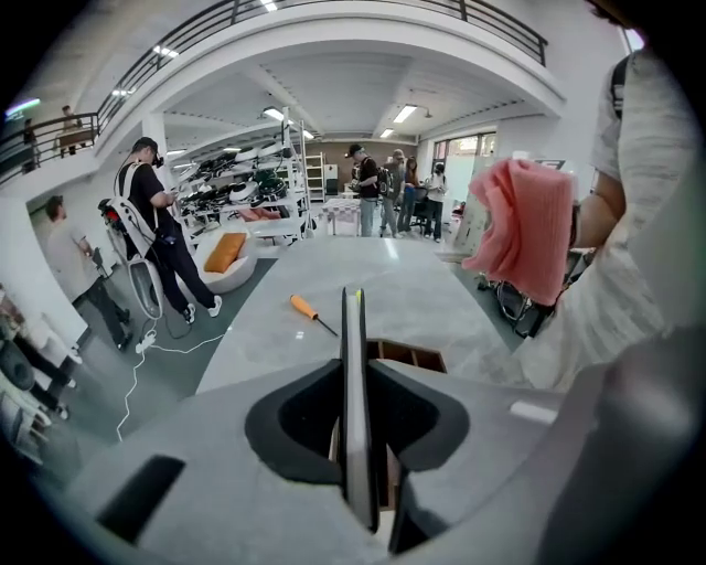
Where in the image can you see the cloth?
(522, 225)

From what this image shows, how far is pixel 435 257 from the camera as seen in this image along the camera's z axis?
2.171ft

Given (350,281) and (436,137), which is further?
(436,137)

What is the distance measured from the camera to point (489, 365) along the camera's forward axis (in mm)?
275

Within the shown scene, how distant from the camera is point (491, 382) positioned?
0.246 m

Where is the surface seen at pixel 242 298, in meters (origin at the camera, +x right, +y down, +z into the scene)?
(-1.101, 0.207, 1.464)

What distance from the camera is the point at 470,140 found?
3092 mm

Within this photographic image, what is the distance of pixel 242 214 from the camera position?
2549mm

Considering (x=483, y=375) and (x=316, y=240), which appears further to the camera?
(x=316, y=240)

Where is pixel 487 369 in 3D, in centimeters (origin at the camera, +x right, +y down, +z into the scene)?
(28.4, 19.5, 27.0)

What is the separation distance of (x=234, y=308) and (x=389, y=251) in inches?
58.56

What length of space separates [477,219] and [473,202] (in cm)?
35.2

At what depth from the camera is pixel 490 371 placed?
26.5cm

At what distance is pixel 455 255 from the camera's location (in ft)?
9.037

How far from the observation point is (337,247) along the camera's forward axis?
71.8cm

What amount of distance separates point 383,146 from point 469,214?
13.694ft

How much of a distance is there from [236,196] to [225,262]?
0.825 meters

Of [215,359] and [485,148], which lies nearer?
[215,359]

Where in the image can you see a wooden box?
(412, 356)
